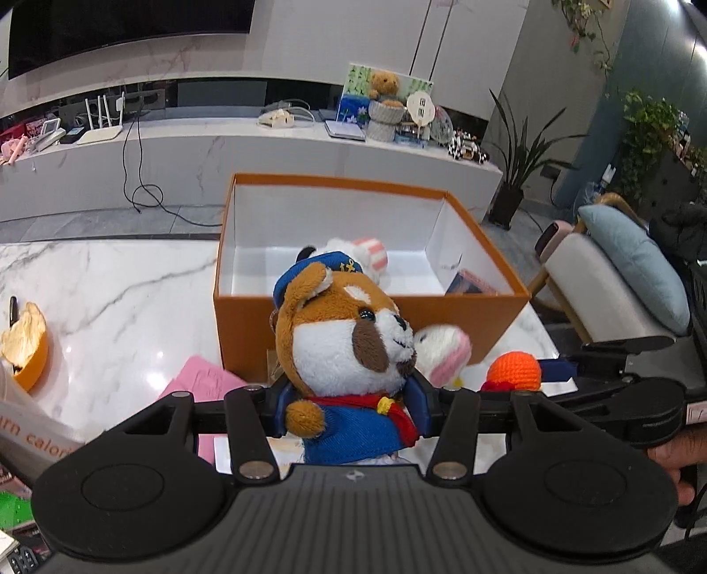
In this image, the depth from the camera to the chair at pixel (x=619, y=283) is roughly 0.642 m.
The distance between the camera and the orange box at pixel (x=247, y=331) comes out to 0.245 m.
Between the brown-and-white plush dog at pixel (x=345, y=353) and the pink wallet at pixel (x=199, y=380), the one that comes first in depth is the brown-and-white plush dog.
